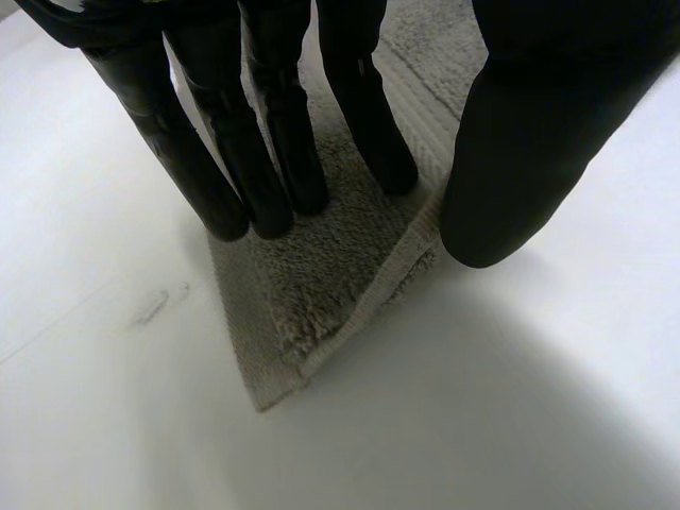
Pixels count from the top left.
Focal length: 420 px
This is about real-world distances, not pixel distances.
Q: distance between the spot at pixel [387, 398] and the spot at pixel [464, 319]?
=> Around 30 millimetres, point to point.
Tell me how far it is between the white table at [97, 384] and the spot at pixel [28, 313].
=> I get 60 millimetres.
between the spot at pixel [387, 398] and the spot at pixel [344, 179] which is further from camera
=> Looks like the spot at pixel [344, 179].
Of the spot at pixel [77, 304] and the white table at [97, 384], which sits deeper in the scene?
=> I'd go with the spot at pixel [77, 304].
